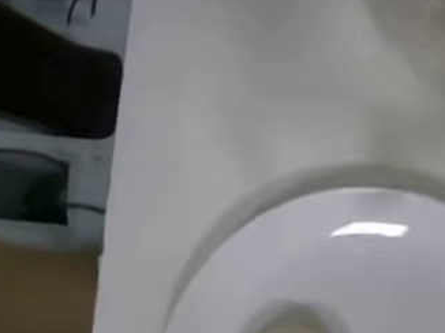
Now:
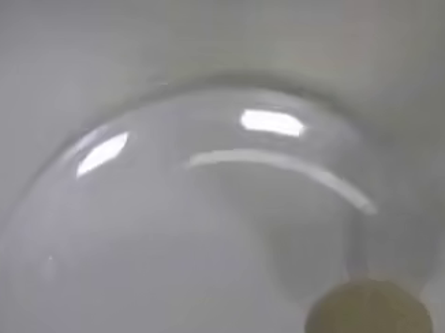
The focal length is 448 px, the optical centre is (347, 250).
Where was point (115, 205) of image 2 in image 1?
[285, 270]
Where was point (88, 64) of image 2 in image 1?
[284, 139]
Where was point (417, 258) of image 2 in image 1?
out of view
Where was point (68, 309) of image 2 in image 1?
out of view
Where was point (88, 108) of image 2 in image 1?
[276, 178]
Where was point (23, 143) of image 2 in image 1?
[216, 198]
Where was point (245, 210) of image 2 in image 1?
[393, 297]
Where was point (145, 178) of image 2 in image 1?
[315, 252]
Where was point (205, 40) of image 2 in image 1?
[388, 137]
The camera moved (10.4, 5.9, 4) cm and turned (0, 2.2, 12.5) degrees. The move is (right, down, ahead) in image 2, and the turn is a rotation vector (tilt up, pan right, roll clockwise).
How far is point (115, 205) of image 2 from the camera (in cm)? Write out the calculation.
Match in image 1: (285, 270)
Lens distortion: small
Without the rotation = (285, 270) rotated by (0, -2.2, -12.5) degrees = (273, 285)
Parallax in x = 273 - 115 = 158 px
Pixels from centre = 273 - 347 = -74 px
Depth = (focal length * move right - pixels from centre * move ahead) / parallax = (448 * 10.4 - (-74) * 4) / 158 = (4659.2 - (-296)) / 158 = 4955.2 / 158 = 31.4 cm
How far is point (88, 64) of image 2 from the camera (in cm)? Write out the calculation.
Match in image 1: (284, 139)
Lens distortion: small
Without the rotation = (284, 139) rotated by (0, -2.2, -12.5) degrees = (244, 156)
Parallax in x = 244 - 88 = 156 px
Pixels from centre = 244 - 347 = -103 px
Depth = (focal length * move right - pixels from centre * move ahead) / parallax = (448 * 10.4 - (-103) * 4) / 156 = (4659.2 - (-412)) / 156 = 5071.2 / 156 = 32.5 cm
